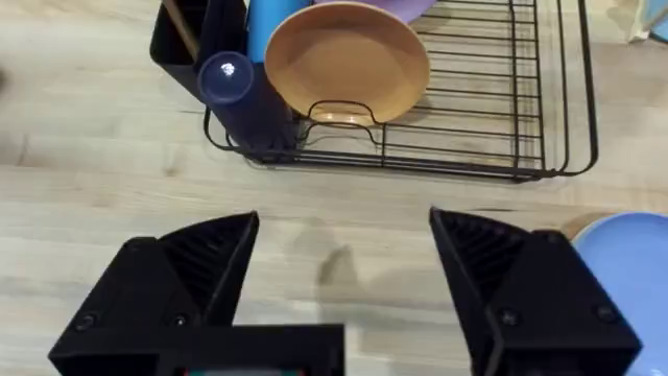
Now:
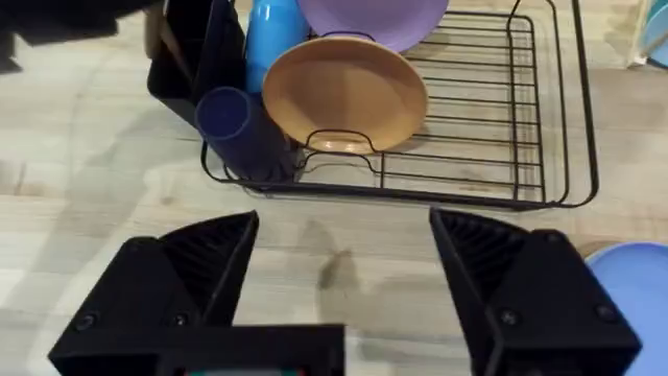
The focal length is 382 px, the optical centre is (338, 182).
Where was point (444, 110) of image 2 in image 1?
[446, 83]
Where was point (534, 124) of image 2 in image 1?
[535, 98]
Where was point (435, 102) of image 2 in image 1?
[438, 76]
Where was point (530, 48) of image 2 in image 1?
[532, 22]
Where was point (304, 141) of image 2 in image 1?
[306, 112]
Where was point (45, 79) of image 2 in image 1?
[46, 51]
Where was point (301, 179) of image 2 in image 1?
[302, 150]
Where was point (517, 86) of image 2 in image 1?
[518, 59]
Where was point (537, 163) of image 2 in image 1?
[537, 136]
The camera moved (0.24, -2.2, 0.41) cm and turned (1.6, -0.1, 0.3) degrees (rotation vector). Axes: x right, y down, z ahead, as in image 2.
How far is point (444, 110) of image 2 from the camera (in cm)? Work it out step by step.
Same point in image 1: (446, 83)
Lens distortion: small
With the camera's turn undone = (446, 83) rotated by (-1.6, 0.1, -0.3) degrees = (445, 94)
Parallax in y = 94 - 110 = -16 px
Pixels from centre = 94 - 182 = -88 px
Depth = (focal length * move down - pixels from centre * move ahead) / parallax = (382 * (-2.2) - (-88) * 0.41) / (-16) = (-840.4 - (-36.08)) / (-16) = -804.32 / (-16) = 50.3 cm
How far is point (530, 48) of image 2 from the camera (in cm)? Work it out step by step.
Same point in image 1: (532, 22)
Lens distortion: small
With the camera's turn undone = (532, 22) rotated by (-1.6, 0.1, -0.3) degrees = (530, 33)
Parallax in y = 33 - 48 = -15 px
Pixels from centre = 33 - 182 = -149 px
Depth = (focal length * move down - pixels from centre * move ahead) / parallax = (382 * (-2.2) - (-149) * 0.41) / (-15) = (-840.4 - (-61.09)) / (-15) = -779.31 / (-15) = 52.0 cm
